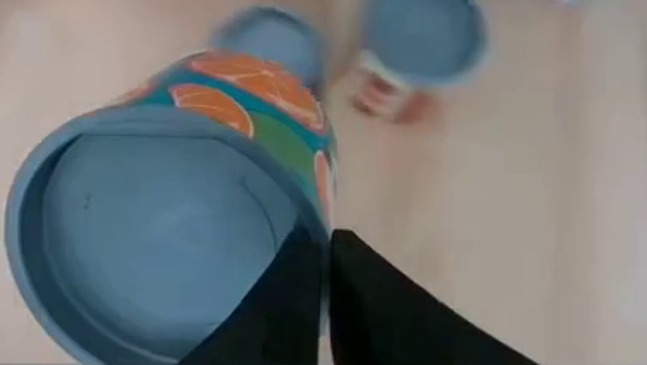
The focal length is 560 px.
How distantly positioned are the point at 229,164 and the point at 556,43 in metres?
0.290

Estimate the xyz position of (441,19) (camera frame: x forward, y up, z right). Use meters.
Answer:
(0.285, 0.082, 0.059)

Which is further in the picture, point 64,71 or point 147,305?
point 64,71

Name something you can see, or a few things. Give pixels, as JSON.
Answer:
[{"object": "orange-slice label", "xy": [262, 90]}]

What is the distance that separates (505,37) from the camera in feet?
1.132

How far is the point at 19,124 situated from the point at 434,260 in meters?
0.259

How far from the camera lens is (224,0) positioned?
1.218 ft

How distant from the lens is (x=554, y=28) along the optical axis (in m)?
0.353

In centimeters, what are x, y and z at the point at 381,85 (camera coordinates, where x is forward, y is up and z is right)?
(28.0, 4.9, 2.8)

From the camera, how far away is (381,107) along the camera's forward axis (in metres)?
0.304

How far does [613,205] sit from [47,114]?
339 millimetres

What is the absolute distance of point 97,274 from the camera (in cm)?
12.8

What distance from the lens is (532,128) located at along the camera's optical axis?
33.3 centimetres

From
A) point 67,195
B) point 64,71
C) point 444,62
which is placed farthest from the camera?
point 64,71

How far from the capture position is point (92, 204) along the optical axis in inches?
4.88

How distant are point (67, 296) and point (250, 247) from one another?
0.045 metres

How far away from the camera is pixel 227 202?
0.127 m

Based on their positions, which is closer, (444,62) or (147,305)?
(147,305)
